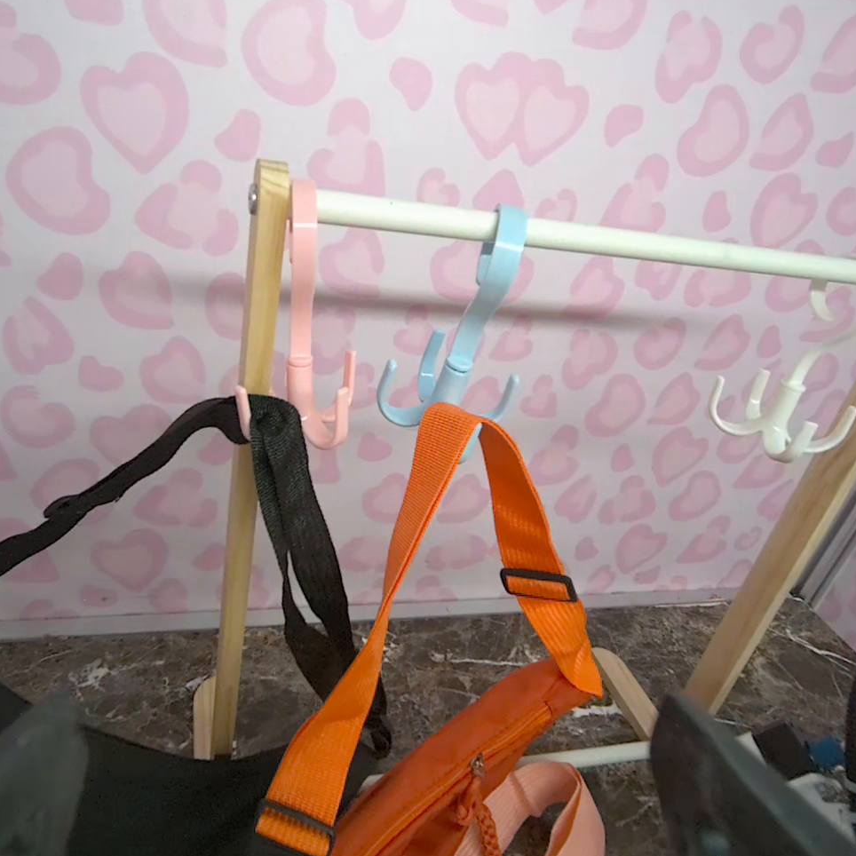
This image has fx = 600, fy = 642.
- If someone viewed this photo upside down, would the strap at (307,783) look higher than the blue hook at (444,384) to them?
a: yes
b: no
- a
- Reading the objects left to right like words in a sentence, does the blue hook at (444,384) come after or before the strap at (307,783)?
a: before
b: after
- b
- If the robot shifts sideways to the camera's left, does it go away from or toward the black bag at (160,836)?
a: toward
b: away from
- a
